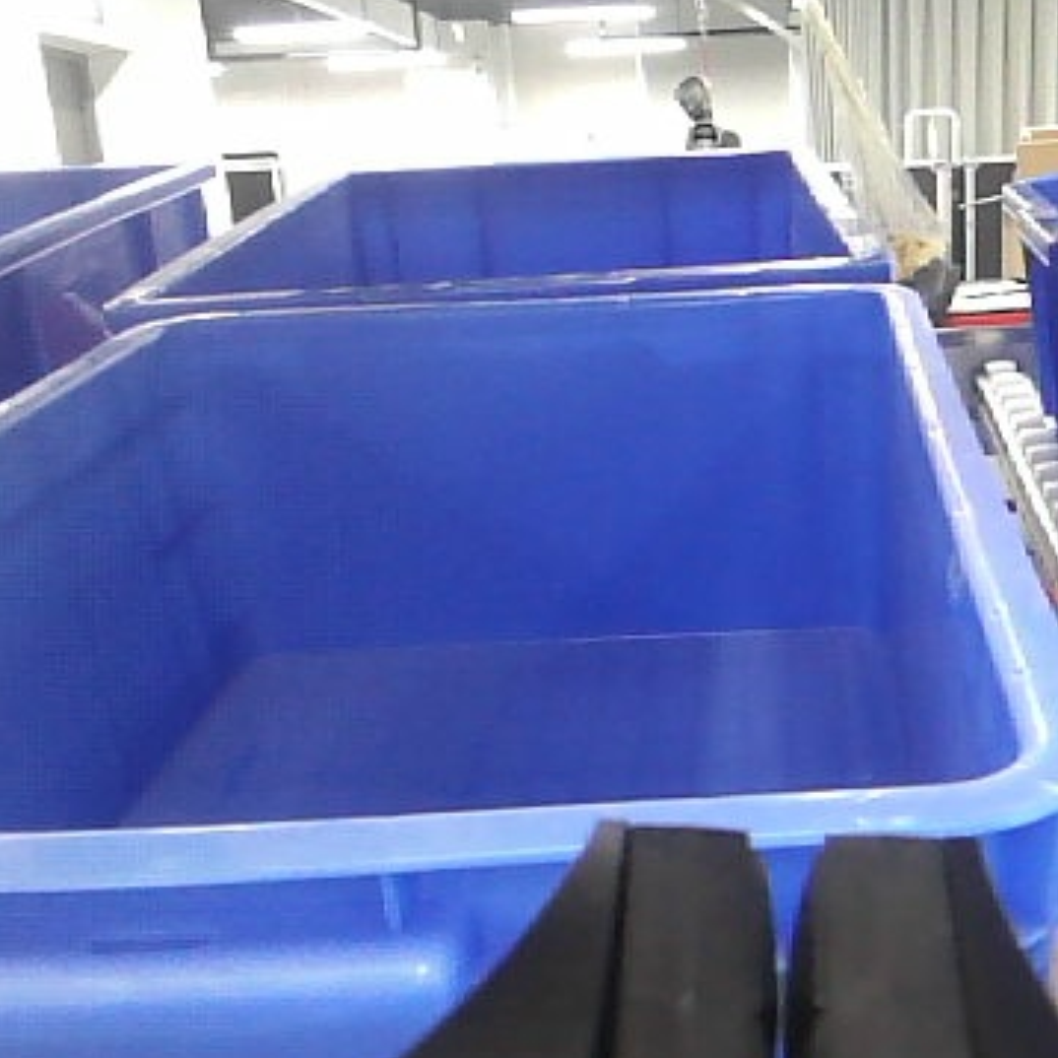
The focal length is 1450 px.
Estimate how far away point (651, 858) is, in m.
0.11
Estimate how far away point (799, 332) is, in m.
0.61
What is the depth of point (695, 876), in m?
0.11
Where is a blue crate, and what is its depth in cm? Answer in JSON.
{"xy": [707, 217], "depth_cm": 109.6}
